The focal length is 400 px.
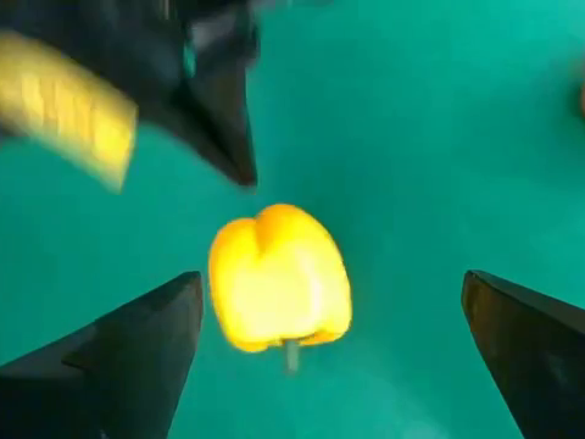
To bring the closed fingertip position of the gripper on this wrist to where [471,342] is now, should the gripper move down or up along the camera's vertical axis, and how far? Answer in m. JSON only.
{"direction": "down", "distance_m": 0.053}

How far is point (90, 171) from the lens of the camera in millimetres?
342

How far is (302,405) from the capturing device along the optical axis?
0.25 m

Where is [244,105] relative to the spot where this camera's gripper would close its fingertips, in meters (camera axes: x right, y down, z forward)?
(-0.035, -0.070, 0.071)

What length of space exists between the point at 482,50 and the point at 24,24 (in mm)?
265

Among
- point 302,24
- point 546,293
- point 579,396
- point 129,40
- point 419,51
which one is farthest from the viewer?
point 302,24

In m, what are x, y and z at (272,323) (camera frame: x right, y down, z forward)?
(-0.010, 0.050, 0.191)

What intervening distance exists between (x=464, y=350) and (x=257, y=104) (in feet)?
0.74

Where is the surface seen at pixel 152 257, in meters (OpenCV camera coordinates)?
(-0.107, 0.029, 0.305)

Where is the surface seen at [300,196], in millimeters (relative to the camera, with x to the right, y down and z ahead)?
(6, -16, 280)

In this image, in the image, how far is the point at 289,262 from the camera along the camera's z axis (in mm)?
195

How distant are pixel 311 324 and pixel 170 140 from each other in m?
0.21

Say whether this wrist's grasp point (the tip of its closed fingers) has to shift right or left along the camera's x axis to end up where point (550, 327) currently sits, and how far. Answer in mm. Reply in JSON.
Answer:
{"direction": "right", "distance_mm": 36}

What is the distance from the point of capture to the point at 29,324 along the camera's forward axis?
325 millimetres

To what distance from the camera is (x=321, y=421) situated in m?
0.24

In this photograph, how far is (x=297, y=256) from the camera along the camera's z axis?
196 millimetres

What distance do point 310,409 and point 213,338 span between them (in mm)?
81

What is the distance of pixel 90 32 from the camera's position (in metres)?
0.10

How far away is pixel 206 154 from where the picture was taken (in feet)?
0.64

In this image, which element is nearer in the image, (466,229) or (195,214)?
(466,229)

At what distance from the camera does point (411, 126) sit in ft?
0.88

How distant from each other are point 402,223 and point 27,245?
314 millimetres

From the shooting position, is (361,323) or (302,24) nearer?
(361,323)

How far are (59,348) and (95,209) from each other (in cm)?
29.5

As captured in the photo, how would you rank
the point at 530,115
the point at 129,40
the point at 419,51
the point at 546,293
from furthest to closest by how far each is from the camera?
the point at 419,51, the point at 530,115, the point at 546,293, the point at 129,40

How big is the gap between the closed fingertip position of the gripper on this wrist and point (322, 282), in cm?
8.6

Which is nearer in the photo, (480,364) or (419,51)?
(480,364)
